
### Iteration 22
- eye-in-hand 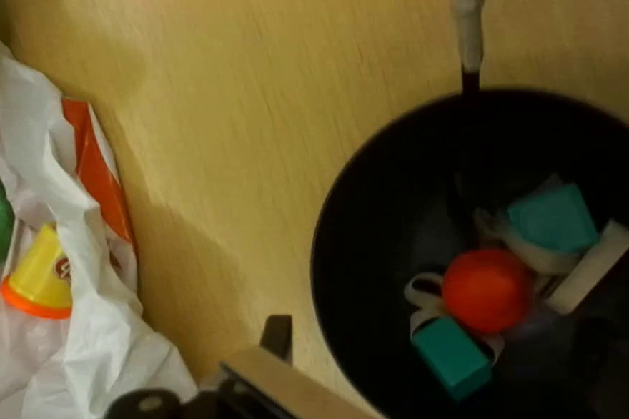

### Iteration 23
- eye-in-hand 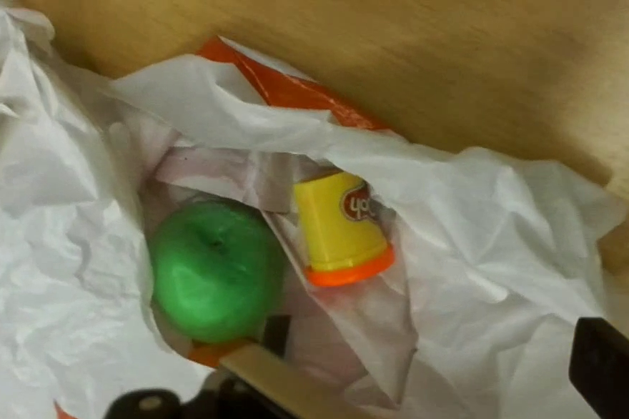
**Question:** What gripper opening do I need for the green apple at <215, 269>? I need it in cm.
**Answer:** roughly 7.3 centimetres

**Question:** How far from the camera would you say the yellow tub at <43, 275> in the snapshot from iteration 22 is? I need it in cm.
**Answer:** I'd estimate 34.8 centimetres.

